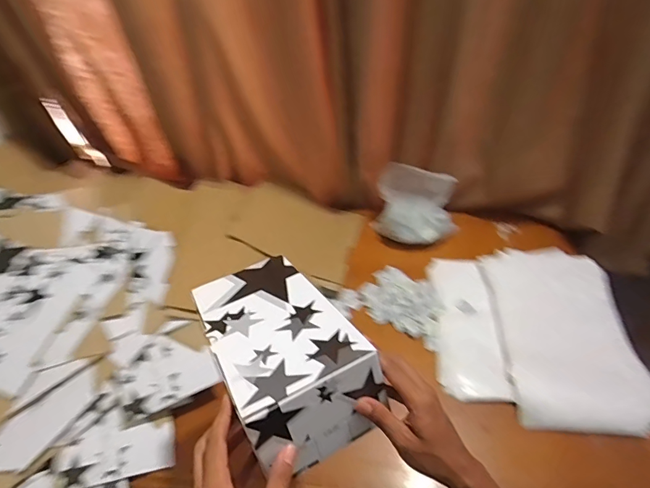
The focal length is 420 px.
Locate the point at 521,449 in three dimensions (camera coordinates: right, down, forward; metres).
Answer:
(0.374, 0.391, 0.790)

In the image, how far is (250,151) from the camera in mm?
1134

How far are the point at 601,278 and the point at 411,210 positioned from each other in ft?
1.535

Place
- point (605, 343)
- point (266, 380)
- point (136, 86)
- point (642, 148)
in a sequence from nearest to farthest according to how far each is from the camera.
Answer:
point (266, 380), point (605, 343), point (642, 148), point (136, 86)

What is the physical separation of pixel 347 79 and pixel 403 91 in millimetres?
142

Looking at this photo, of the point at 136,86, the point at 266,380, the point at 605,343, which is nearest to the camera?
the point at 266,380

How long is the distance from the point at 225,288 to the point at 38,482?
54.3 cm

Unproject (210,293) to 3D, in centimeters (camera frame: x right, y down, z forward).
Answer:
(-16.2, 6.9, 59.1)

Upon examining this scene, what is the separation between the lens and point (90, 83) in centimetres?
109.5

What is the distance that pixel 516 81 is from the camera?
112.9cm

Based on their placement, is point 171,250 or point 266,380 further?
point 171,250

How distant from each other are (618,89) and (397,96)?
484 millimetres

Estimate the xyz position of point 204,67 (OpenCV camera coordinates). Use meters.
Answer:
(-0.277, -0.404, 0.955)

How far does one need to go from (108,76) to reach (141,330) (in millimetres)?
679

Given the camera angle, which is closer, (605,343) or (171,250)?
(605,343)

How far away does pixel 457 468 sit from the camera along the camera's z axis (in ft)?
1.341

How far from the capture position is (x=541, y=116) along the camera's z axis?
1.179 metres

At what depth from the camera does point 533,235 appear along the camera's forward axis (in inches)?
44.64

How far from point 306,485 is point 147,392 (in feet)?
1.164

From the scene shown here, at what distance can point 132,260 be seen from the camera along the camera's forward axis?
99.1 cm

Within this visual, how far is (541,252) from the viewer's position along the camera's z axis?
41.62 inches

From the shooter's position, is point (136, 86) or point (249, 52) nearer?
point (249, 52)

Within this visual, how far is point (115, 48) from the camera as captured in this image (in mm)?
1034
